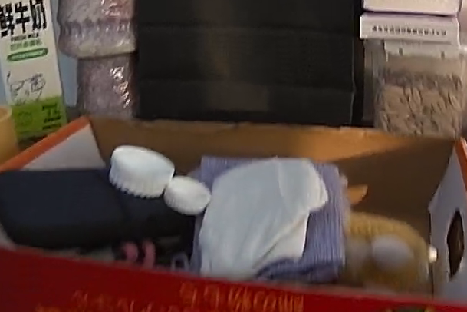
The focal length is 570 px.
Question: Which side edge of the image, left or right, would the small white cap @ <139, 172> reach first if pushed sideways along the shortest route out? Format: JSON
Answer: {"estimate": "left"}

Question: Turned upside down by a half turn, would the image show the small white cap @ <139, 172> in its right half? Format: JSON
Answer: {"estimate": "yes"}

